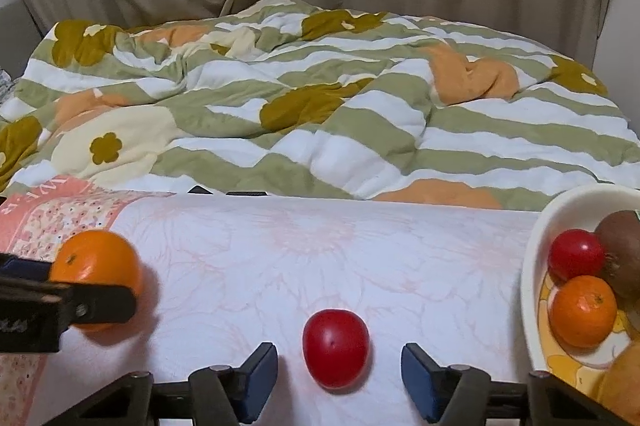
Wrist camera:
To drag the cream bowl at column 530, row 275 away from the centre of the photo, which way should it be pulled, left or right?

right

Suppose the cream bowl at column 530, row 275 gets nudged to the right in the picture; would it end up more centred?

no

